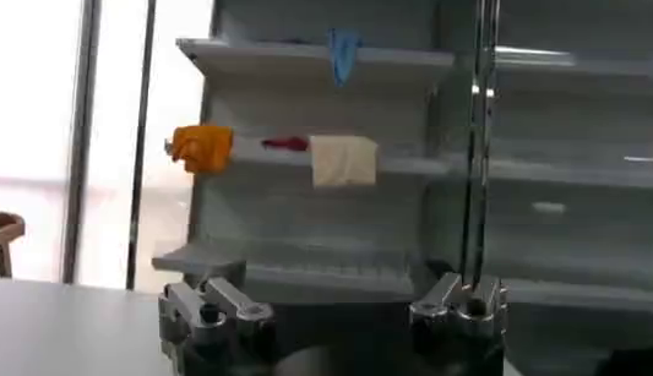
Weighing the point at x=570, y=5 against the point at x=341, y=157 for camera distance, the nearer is the point at x=341, y=157.
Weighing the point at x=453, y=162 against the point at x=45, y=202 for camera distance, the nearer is the point at x=453, y=162.
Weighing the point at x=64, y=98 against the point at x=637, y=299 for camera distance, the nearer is the point at x=637, y=299.
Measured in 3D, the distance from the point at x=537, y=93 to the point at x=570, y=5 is 35 cm.
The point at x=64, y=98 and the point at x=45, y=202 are 51 cm apart.
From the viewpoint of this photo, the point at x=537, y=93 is 153 cm away.
